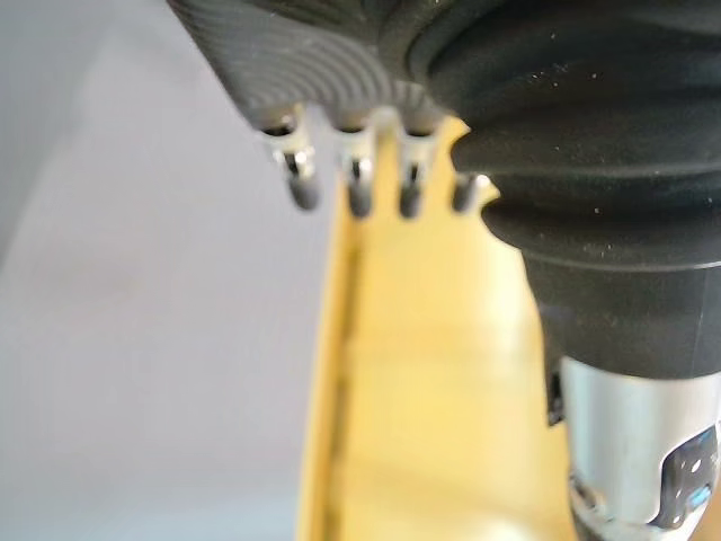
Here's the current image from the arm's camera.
The scene depth at the spot at pixel (445, 100) is 0.071 m.
From the lens, the spot at pixel (552, 196) is about 0.064 m away.
The distance between the lens and the spot at pixel (311, 69) is 0.087 m.
By my estimate, the spot at pixel (563, 106) is 0.055 m from the camera.
The spot at pixel (291, 152) is more remote from the camera than the spot at pixel (704, 301) by 0.103 m.
The vector from the spot at pixel (704, 301) to the spot at pixel (552, 196) has a length of 0.029 m.
